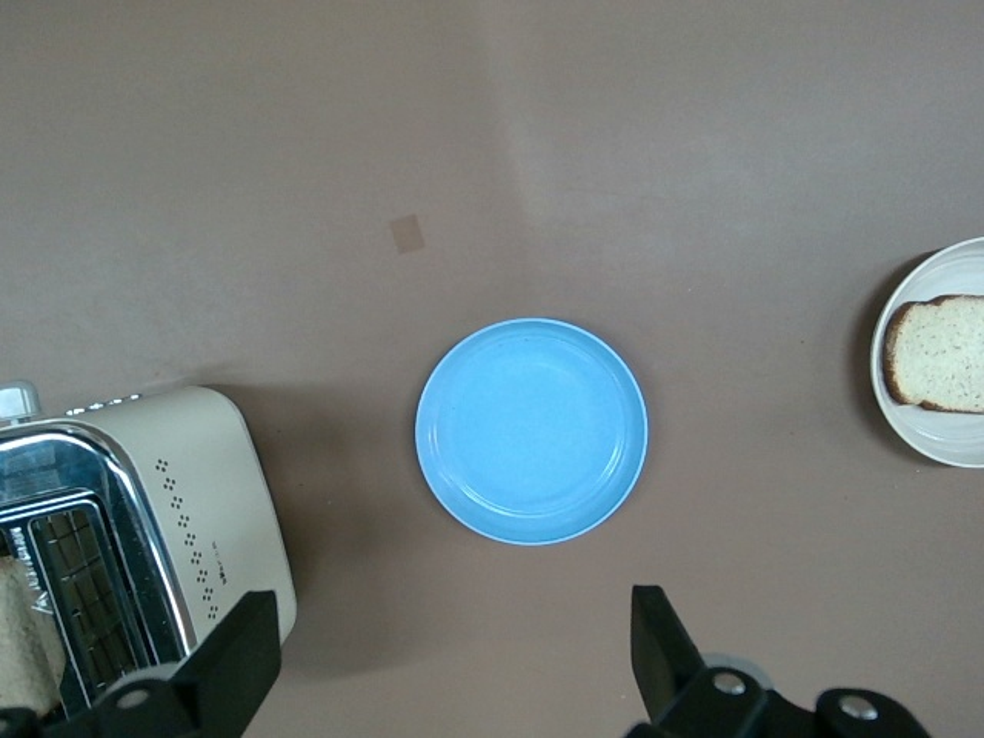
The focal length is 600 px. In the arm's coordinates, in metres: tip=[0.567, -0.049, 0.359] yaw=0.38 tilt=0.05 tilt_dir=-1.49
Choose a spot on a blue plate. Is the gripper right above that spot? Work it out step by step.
Blue plate: at (531, 414)
Spot straight below the gripper: (491, 392)
Error right in the image ≈ 0.034 m
Error up in the image ≈ -0.020 m
Image right, in the arm's axes = (cos(yaw), sin(yaw)) = (cos(0.38), sin(0.38)) = (0.929, 0.371)
Image up, in the arm's axes = (-sin(yaw), cos(yaw)) = (-0.371, 0.929)
Move = error right * image right + error up * image up = 0.034 * (0.929, 0.371) + (-0.020) * (-0.371, 0.929) = (0.039, -0.006) m
New position = tip + move = (0.567, -0.049) + (0.039, -0.006) = (0.606, -0.055) m
Length of the move = sqrt(0.039^2 + (-0.006)^2) = 0.039 m
Lined up (within 0.02 m)? 0.039 >= 0.02, so no
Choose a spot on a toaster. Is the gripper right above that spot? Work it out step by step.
Toaster: at (139, 518)
Spot straight below the gripper: (491, 392)
Error right in the image ≈ -0.210 m
Error up in the image ≈ -0.046 m
Image right, in the arm's axes = (cos(yaw), sin(yaw)) = (cos(0.38), sin(0.38)) = (0.929, 0.371)
Image up, in the arm's axes = (-sin(yaw), cos(yaw)) = (-0.371, 0.929)
Move = error right * image right + error up * image up = -0.210 * (0.929, 0.371) + (-0.046) * (-0.371, 0.929) = (-0.178, -0.121) m
New position = tip + move = (0.567, -0.049) + (-0.178, -0.121) = (0.389, -0.170) m
Length of the move = sqrt((-0.178)^2 + (-0.121)^2) = 0.215 m
Lined up (within 0.02 m)? 0.215 >= 0.02, so no
